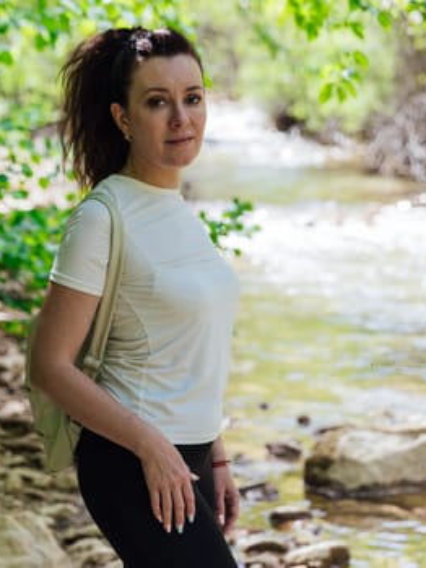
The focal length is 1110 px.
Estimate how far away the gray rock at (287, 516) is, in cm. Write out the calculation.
Opposite edges: (268, 520), (310, 508)
True size ≈ 21.1 cm
Size in pixels = √((310 - 268)² + (520 - 508)²) = 44 px
Distance from the camera = focal length · true size / size in pixels = 1110 · 21.1 / 44 = 532.3 cm
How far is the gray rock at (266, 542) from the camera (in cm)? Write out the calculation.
Opposite edges: (236, 544), (290, 544)
True size ≈ 23.8 cm
Size in pixels = 290 - 236 = 54 px
Distance from the camera = focal length · true size / size in pixels = 1110 · 23.8 / 54 = 489.2 cm
